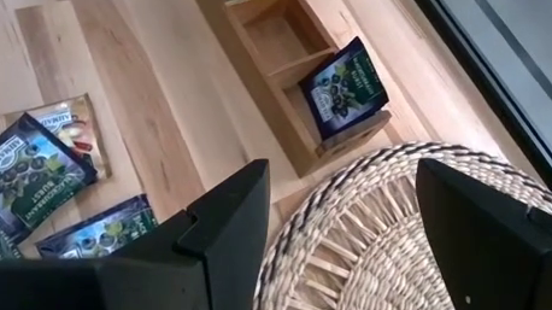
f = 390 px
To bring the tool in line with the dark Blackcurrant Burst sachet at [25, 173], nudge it left.
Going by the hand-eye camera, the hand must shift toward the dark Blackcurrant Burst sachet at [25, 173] down.
